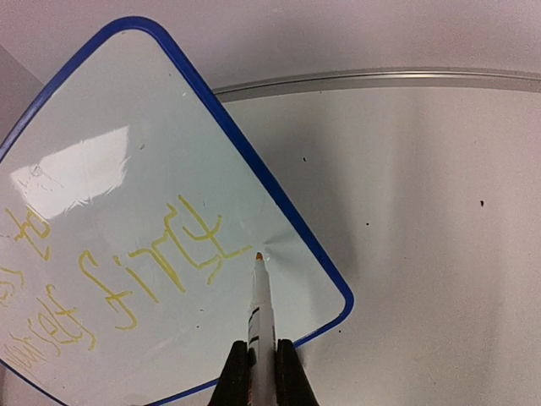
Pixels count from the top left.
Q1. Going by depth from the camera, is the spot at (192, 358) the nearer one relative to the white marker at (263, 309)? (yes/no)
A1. no

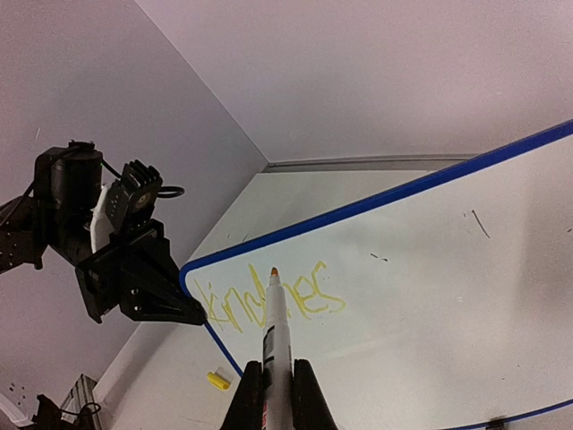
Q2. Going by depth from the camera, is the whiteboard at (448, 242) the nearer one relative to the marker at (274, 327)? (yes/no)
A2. no

